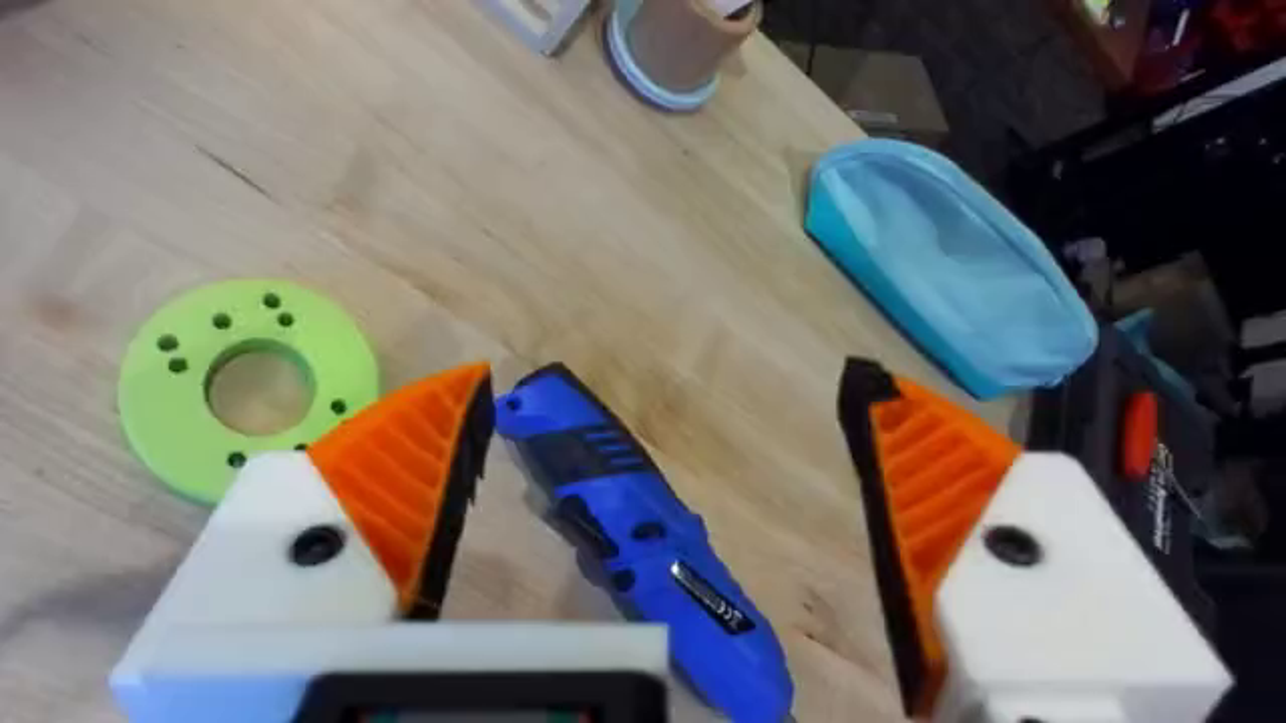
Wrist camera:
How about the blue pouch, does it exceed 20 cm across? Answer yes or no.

no

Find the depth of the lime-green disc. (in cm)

28.0 cm

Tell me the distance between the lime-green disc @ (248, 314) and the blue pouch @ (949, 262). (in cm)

40.4 cm

